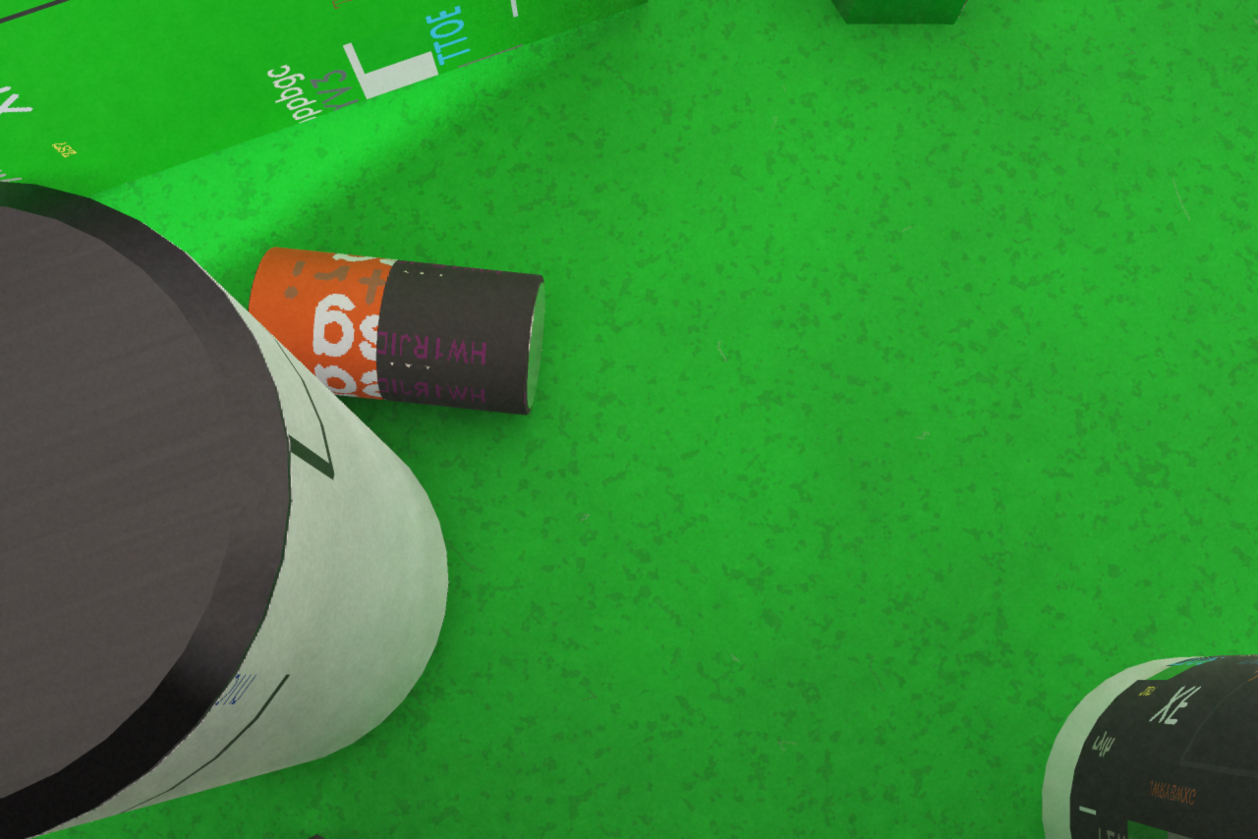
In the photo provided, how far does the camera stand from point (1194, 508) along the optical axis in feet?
0.794

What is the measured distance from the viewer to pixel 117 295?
0.123 m

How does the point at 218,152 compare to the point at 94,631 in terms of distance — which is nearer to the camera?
the point at 94,631

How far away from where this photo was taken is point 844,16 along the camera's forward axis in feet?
0.853

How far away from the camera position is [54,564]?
11.8cm

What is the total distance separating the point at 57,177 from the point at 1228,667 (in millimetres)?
223

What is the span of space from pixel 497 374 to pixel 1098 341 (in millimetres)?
118

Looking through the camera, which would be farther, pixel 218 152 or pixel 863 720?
pixel 218 152

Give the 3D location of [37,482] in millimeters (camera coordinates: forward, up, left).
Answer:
(119, -6, 56)

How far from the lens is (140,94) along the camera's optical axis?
0.741ft

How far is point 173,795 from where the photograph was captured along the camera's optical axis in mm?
147

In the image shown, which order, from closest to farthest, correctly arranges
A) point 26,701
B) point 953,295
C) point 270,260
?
point 26,701 → point 270,260 → point 953,295

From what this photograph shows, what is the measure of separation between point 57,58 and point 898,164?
15.5 cm

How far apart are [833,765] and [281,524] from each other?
14.2 cm

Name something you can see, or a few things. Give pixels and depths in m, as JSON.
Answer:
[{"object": "can", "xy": [182, 532], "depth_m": 0.118}]

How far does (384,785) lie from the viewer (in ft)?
0.760

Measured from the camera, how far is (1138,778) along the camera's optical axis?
19.1 centimetres

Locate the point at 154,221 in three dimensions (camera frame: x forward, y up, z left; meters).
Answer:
(0.253, 0.039, 0.094)
